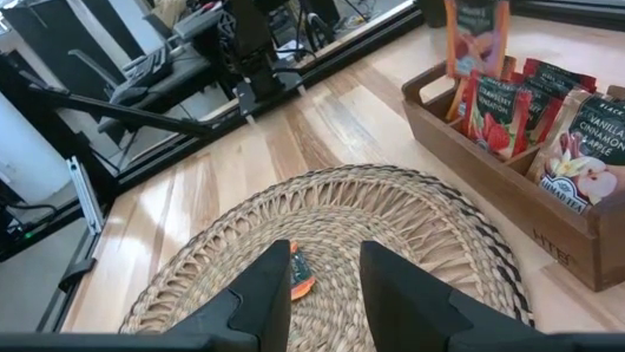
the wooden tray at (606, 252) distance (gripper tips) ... 18.0 centimetres
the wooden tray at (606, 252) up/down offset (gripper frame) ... 4.6 centimetres down
